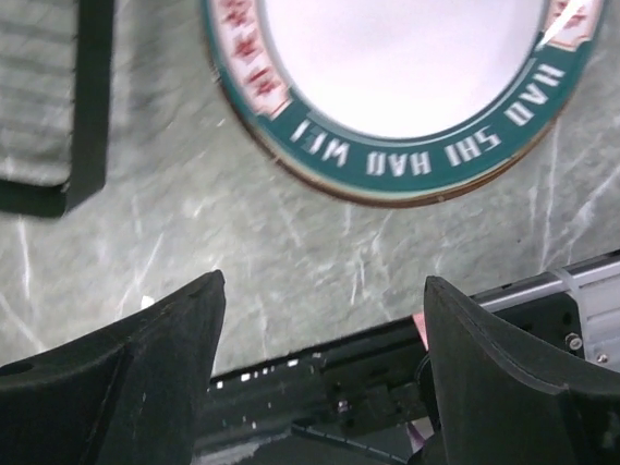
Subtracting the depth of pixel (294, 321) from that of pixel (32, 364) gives -10.6 inches.
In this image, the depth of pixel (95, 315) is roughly 13.7 inches.
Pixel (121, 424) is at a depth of 3.3 inches.
